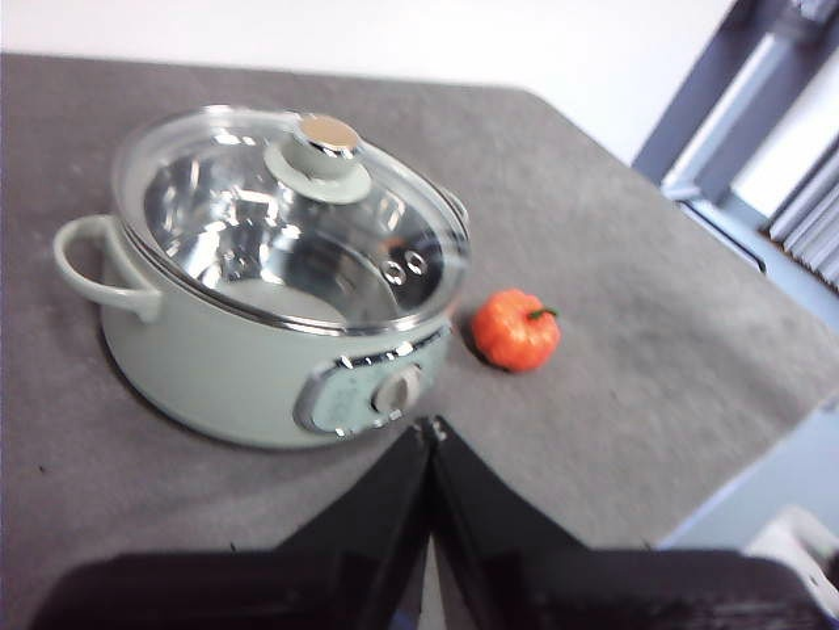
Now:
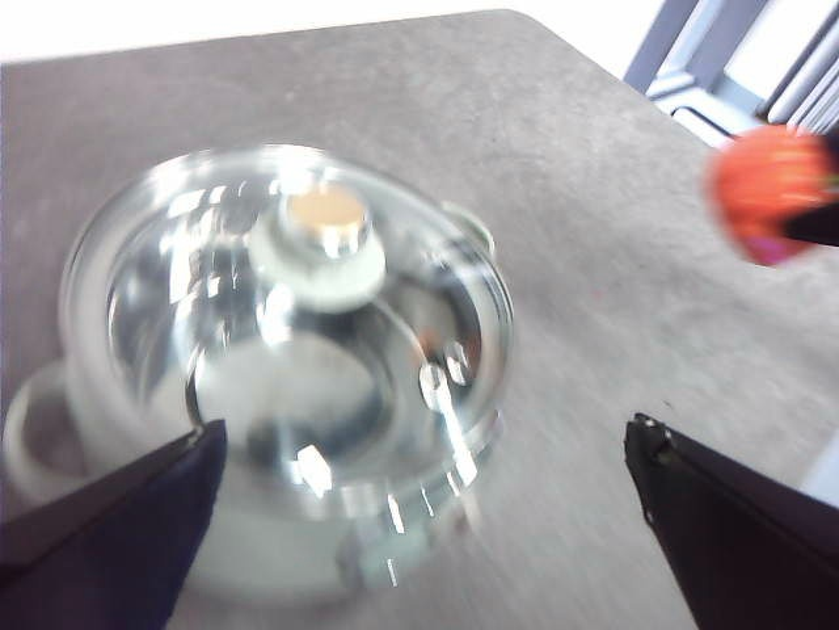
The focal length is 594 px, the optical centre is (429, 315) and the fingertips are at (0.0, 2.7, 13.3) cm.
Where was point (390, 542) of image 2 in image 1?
[341, 381]
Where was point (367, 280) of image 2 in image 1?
[354, 192]
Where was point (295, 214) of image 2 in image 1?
[304, 132]
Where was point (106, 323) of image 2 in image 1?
[144, 199]
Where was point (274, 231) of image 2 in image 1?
[285, 150]
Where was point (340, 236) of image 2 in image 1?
[336, 148]
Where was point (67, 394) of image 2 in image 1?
[105, 238]
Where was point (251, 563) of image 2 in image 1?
[230, 377]
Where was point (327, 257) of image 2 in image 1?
[325, 156]
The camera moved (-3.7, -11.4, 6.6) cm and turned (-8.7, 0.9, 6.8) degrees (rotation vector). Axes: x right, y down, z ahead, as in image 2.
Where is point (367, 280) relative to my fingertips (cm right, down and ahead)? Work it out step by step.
Same point in image 1: (354, 192)
Lens distortion: small
Corrected for the turn = (354, 192) rotated by (8.7, -0.9, -6.8) degrees = (321, 105)
Disparity in y = 105 - 280 = -175 px
Pixels from centre = 105 - 315 = -210 px
Depth = (focal length × move down - pixels from centre × move ahead) / disparity = (594 × (-11.4) - (-210) × 6.6) / (-175) = (-6771.6 - (-1386)) / (-175) = -5385.6 / (-175) = 30.8 cm
Right of the camera = (x - centre x) × depth / focal length = (367 - 429) × 30.8 / 594 = -3.2 cm
Down from the camera = (y - centre y) × depth / focal length = (280 - 315) × 30.8 / 594 = -1.8 cm
Offset = (right, down, depth) - fingertips = (-3.2, -1.8, 30.8) - (0.0, 2.7, 13.3) = (-3.2, -4.5, 17.5) cm
Between the fingers? no
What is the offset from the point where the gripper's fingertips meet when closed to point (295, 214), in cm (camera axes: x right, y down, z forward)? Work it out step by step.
Same point in image 1: (304, 132)
Lens distortion: small
Corrected for the turn = (304, 132) rotated by (8.7, -0.9, -6.8) degrees = (259, 45)
Disparity in y = 45 - 214 = -169 px
Pixels from centre = 45 - 315 = -270 px
Depth = (focal length × move down - pixels from centre × move ahead) / disparity = (594 × (-11.4) - (-270) × 6.6) / (-169) = (-6771.6 - (-1782)) / (-169) = -4989.6 / (-169) = 29.5 cm
Right of the camera = (x - centre x) × depth / focal length = (295 - 429) × 29.5 / 594 = -6.7 cm
Down from the camera = (y - centre y) × depth / focal length = (214 - 315) × 29.5 / 594 = -5.0 cm
Offset = (right, down, depth) - fingertips = (-6.7, -5.0, 29.5) - (0.0, 2.7, 13.3) = (-6.7, -7.7, 16.2) cm
Between the fingers? no
